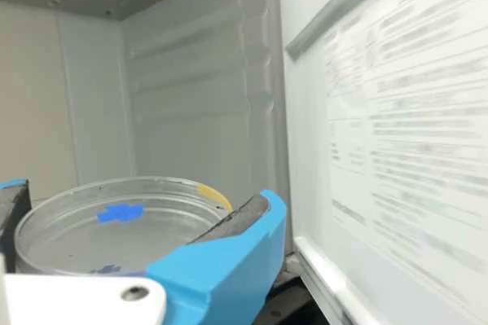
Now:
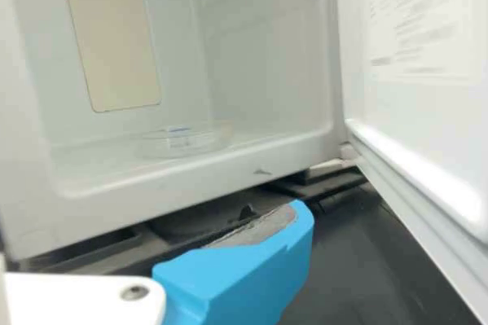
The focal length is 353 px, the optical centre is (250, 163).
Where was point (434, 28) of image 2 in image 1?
[444, 240]
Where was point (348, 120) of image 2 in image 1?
[296, 238]
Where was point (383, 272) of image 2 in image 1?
out of view
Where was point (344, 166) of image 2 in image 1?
[287, 278]
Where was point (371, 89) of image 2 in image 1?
[332, 228]
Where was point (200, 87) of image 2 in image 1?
[125, 172]
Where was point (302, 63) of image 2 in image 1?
[246, 168]
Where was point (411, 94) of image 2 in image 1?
[402, 282]
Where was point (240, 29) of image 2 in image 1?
[177, 120]
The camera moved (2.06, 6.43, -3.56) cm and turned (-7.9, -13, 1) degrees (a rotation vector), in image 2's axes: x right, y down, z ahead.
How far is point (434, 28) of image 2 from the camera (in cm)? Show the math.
Match in image 1: (444, 240)
Lens distortion: small
Without the rotation = (444, 240) rotated by (7.9, 13, -1) degrees = (561, 194)
Shift in y = 194 - 28 = 166 px
Pixels from centre = 194 - 163 = 31 px
Depth = (focal length · move down - pixels from centre · move ahead) / shift = (353 · 6.43 - 31 · (-3.56)) / 166 = (2269.79 - (-110.36)) / 166 = 2380.15 / 166 = 14.3 cm
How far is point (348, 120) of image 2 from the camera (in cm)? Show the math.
Match in image 1: (296, 238)
Lens distortion: small
Without the rotation = (296, 238) rotated by (7.9, 13, -1) degrees = (381, 189)
Shift in y = 189 - 120 = 69 px
Pixels from centre = 189 - 163 = 26 px
Depth = (focal length · move down - pixels from centre · move ahead) / shift = (353 · 6.43 - 26 · (-3.56)) / 69 = (2269.79 - (-92.56)) / 69 = 2362.35 / 69 = 34.2 cm
